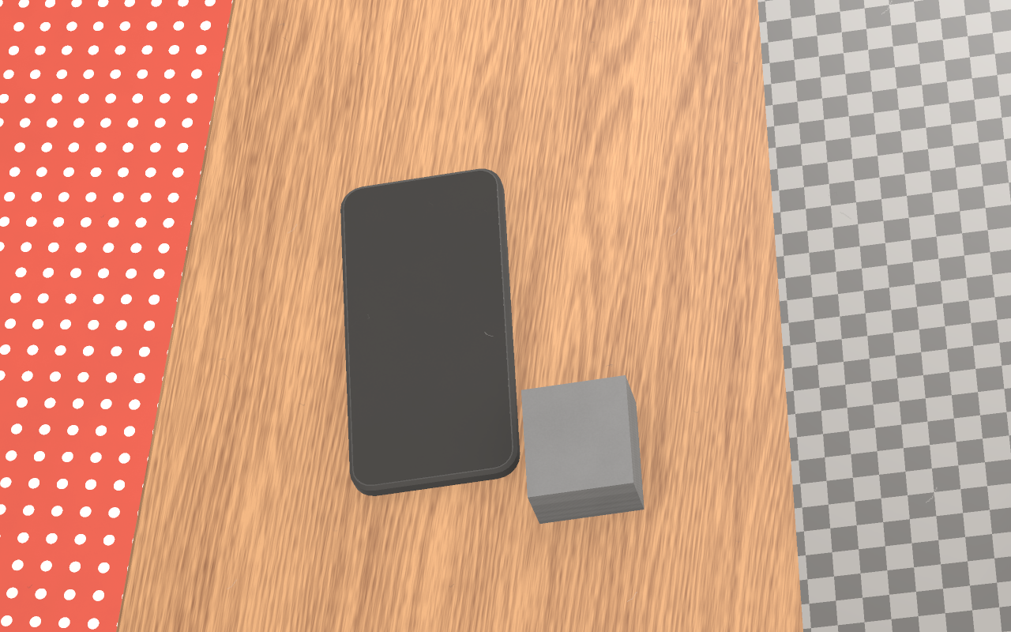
Euclidean distance the point at (x=424, y=284) to the block at (x=582, y=449): 0.12m
real distance the point at (x=434, y=373) to the point at (x=417, y=236): 0.07m
Distance (the point at (x=607, y=463), the phone at (x=428, y=333)): 0.11m
the point at (x=455, y=190) z distance from camera: 1.65m
the phone at (x=428, y=333) depth (from camera): 1.62m
depth at the point at (x=417, y=236): 1.64m
the point at (x=682, y=220) distance to camera: 1.63m
